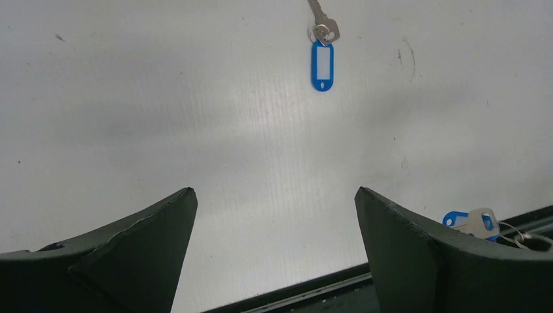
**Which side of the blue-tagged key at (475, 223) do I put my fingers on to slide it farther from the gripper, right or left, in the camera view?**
Left.

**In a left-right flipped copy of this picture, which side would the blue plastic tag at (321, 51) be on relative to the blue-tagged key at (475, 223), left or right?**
Right.

